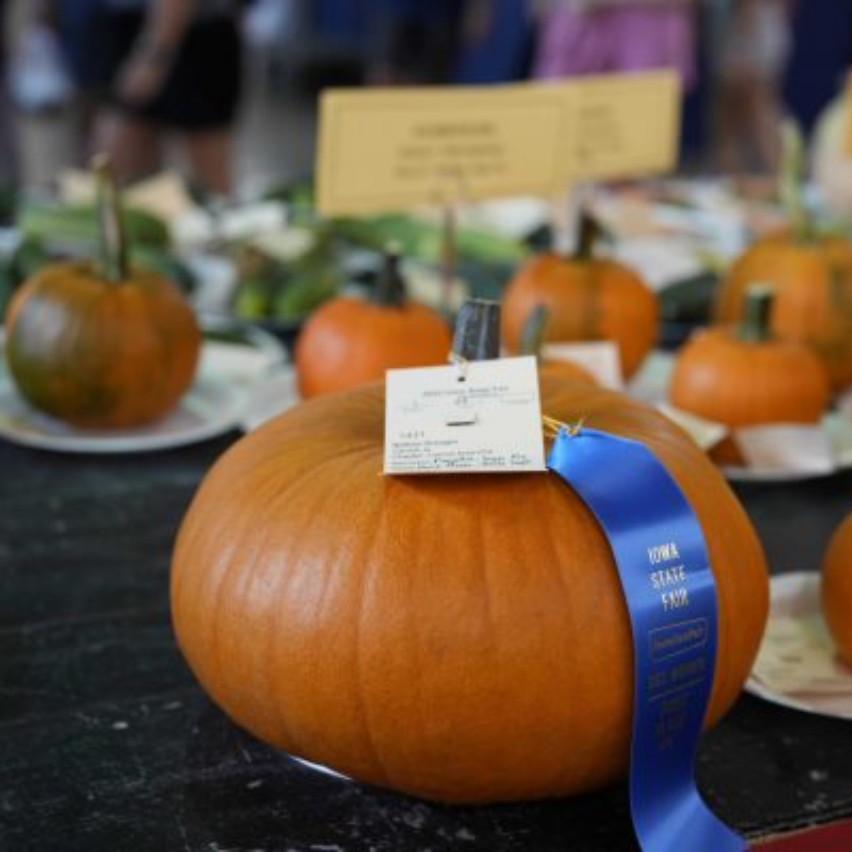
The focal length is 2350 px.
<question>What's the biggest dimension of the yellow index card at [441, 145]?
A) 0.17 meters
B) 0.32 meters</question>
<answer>A) 0.17 meters</answer>
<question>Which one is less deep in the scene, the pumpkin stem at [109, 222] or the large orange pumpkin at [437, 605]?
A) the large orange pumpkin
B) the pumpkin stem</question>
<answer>A) the large orange pumpkin</answer>
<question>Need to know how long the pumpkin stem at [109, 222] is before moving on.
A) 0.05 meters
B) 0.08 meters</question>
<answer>B) 0.08 meters</answer>
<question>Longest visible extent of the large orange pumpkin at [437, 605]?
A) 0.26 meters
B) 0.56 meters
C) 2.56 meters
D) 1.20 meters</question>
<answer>A) 0.26 meters</answer>
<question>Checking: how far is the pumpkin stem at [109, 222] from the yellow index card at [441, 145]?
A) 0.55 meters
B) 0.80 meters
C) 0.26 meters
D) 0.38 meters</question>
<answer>C) 0.26 meters</answer>
